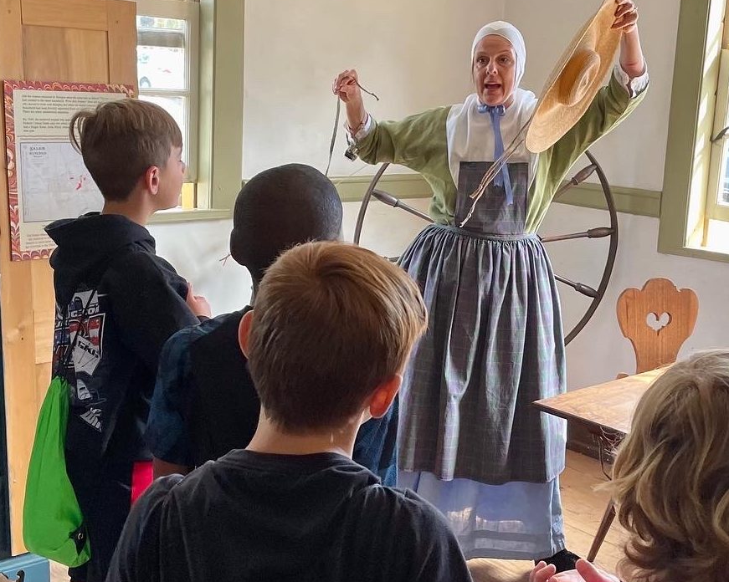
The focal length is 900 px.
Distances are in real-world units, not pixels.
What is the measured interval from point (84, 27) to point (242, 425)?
1414mm

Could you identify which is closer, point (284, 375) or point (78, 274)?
point (284, 375)

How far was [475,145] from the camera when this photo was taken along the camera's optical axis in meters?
2.38

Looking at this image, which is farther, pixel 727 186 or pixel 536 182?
pixel 727 186

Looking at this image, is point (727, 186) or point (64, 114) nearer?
point (64, 114)

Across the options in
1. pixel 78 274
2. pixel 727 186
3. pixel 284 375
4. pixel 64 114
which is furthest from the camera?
pixel 727 186

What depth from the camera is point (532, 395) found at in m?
2.41

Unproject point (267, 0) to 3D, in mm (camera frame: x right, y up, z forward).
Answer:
(-331, 990, 3064)

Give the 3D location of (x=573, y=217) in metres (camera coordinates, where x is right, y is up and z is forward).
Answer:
(0.83, 0.29, 3.55)

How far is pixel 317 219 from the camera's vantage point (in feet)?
3.92

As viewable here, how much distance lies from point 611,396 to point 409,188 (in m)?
1.75

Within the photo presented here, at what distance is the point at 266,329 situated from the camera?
34.2 inches

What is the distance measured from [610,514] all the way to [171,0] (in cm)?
210

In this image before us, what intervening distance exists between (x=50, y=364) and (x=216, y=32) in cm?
126

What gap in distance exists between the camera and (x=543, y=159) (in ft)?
7.82

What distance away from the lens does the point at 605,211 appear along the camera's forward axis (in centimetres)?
343

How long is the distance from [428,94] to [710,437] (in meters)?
2.86

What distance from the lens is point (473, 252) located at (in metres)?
2.37

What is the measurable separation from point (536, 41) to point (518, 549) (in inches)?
80.8

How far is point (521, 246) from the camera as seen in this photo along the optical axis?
240cm

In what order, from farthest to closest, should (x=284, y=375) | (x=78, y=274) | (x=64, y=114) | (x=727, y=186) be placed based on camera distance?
(x=727, y=186) → (x=64, y=114) → (x=78, y=274) → (x=284, y=375)

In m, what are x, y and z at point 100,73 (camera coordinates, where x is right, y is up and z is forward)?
(-0.66, 0.55, 2.26)

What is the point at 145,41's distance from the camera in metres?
2.93
